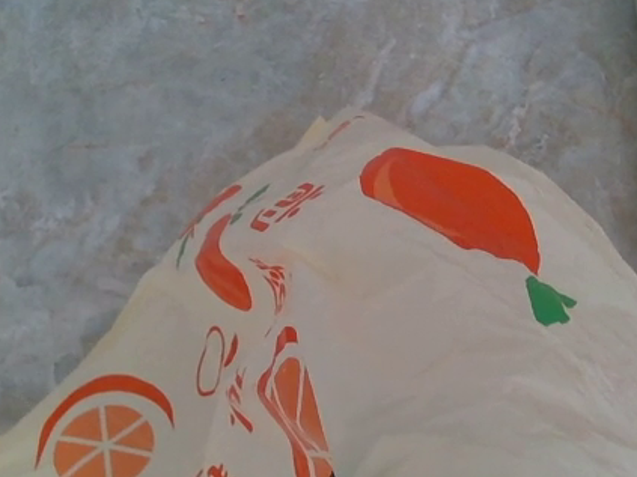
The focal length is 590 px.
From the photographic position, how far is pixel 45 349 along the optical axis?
0.381 meters

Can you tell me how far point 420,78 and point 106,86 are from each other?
229mm

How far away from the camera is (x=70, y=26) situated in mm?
455

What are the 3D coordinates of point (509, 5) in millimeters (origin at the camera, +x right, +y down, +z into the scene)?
(152, -184, 472)

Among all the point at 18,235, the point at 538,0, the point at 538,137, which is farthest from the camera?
the point at 538,0

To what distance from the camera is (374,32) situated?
0.460m

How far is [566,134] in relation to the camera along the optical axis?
1.436 ft

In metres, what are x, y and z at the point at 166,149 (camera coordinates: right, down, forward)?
(-0.106, -0.061, 0.426)

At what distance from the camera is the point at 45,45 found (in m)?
0.449

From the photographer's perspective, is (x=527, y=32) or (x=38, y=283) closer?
(x=38, y=283)

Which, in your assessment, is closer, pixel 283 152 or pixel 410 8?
pixel 283 152

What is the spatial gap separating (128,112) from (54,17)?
0.316ft

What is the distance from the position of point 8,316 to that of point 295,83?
0.252 m

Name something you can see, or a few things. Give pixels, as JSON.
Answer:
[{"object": "bag", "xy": [478, 360]}]

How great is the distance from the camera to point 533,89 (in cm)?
44.9

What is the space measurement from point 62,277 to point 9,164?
9.0cm

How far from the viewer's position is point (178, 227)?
0.408 m

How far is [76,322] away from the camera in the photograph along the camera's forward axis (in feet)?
1.268
